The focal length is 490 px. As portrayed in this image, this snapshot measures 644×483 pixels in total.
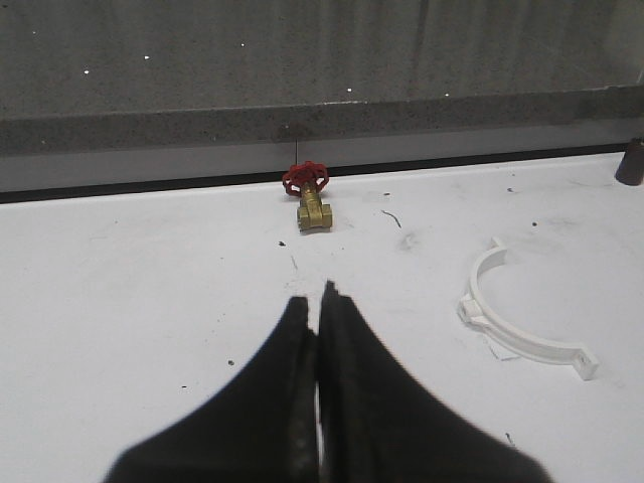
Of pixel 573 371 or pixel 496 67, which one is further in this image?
pixel 496 67

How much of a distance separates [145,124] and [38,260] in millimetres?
165

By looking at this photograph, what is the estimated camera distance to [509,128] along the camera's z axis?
1.996 ft

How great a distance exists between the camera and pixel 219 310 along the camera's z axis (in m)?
0.42

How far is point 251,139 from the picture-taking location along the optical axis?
21.43 inches

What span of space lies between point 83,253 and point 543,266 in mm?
442

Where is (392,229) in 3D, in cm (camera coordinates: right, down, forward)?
(7.4, 1.1, 51.7)

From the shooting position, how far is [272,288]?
17.52 inches

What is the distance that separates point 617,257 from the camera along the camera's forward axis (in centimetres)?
49.4

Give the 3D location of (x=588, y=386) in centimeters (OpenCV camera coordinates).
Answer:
(19.9, 12.6, 37.4)

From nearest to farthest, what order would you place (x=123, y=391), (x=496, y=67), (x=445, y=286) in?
(x=123, y=391)
(x=445, y=286)
(x=496, y=67)

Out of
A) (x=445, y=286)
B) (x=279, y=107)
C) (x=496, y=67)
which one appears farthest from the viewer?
(x=496, y=67)

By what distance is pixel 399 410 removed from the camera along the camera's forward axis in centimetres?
7.2

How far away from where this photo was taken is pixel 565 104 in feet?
1.93

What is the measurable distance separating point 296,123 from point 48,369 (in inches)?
12.83

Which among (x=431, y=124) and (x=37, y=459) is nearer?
(x=37, y=459)

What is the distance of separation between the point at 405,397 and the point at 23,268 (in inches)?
18.63

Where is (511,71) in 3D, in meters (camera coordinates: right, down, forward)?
(0.234, -0.183, 0.617)

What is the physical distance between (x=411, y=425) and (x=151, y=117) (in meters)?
0.49

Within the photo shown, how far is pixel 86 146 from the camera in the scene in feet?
1.68

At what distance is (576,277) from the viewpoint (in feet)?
1.54

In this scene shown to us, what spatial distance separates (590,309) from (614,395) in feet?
0.29

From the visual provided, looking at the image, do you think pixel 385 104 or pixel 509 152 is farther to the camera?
pixel 509 152
